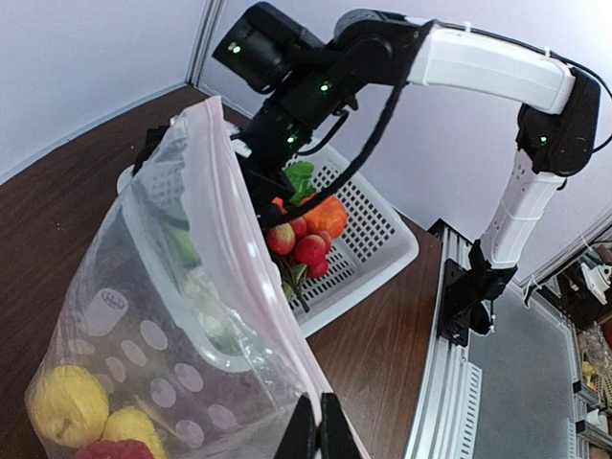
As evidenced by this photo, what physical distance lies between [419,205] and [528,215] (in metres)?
0.37

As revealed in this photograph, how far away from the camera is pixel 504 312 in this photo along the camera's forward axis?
2.006 feet

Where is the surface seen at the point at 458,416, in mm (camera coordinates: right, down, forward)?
(233, 287, 400)

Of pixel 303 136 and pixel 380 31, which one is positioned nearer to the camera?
pixel 380 31

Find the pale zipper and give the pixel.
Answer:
(251, 222)

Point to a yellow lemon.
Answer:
(65, 404)

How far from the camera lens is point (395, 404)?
1.256 feet

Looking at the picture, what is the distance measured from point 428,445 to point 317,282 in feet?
0.95

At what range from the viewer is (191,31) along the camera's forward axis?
1.998 feet

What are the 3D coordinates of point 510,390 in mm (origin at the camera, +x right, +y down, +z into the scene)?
(388, 303, 472)

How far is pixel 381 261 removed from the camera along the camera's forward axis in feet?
1.52

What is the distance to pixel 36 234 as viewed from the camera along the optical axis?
0.33 m

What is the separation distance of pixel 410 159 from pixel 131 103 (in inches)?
23.95

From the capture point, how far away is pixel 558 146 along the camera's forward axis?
0.26 metres

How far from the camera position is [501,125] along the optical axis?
0.55m

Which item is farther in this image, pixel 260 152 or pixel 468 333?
pixel 468 333

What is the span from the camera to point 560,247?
612 millimetres

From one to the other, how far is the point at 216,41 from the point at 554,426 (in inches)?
45.17
